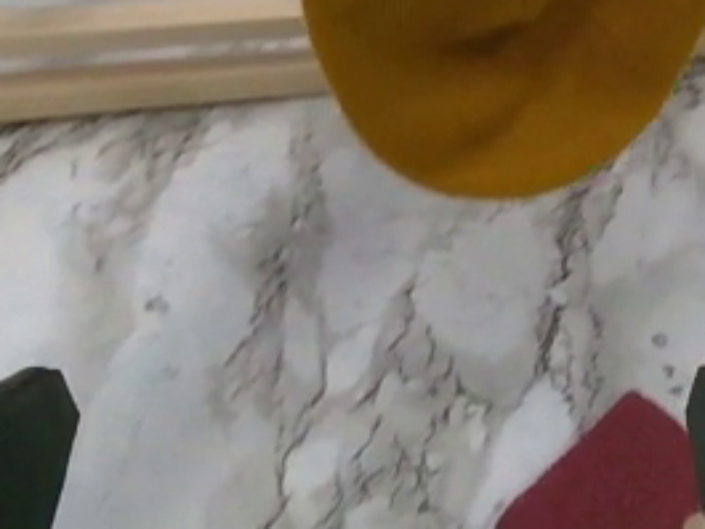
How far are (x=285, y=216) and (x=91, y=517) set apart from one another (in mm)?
122

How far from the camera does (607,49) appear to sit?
0.182 meters

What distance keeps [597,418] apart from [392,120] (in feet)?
0.579

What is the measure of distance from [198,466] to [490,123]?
0.524ft

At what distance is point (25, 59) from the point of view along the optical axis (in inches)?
14.03

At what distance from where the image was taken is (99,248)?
349 mm

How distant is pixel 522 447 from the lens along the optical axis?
31.9cm

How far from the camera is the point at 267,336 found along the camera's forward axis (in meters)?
0.335

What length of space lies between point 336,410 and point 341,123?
121 millimetres

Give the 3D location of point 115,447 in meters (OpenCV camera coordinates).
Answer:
(-0.068, 0.053, 0.308)

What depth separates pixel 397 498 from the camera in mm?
306

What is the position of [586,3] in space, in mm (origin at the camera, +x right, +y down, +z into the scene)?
(40, -44, 175)

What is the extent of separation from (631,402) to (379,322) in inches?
3.34

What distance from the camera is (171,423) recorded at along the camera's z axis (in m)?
0.314

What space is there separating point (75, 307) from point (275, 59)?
0.381 ft

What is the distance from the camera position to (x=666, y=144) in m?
0.404

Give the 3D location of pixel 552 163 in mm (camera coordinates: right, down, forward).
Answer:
(38, -19, 196)

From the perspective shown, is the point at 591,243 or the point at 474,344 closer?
the point at 474,344

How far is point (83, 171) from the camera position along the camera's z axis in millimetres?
368
